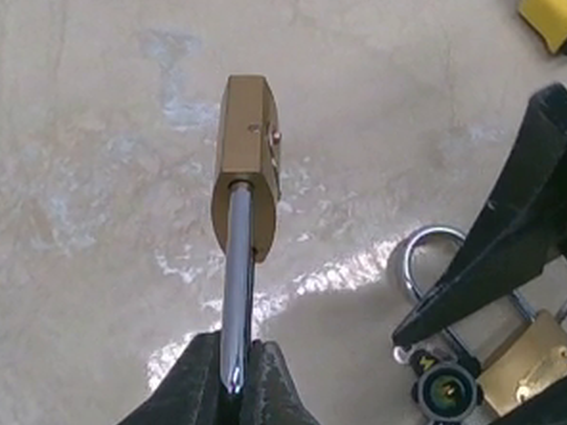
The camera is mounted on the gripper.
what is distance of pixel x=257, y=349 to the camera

133 millimeters

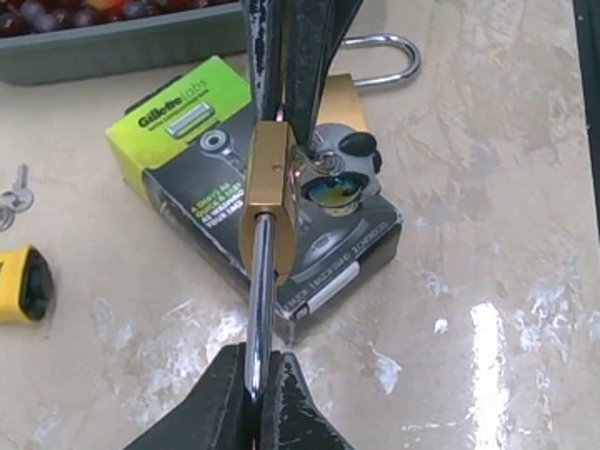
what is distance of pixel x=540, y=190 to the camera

467 millimeters

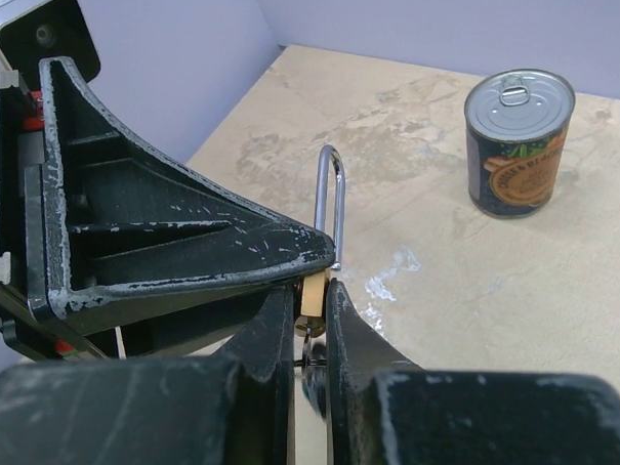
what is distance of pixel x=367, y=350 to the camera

83 millimeters

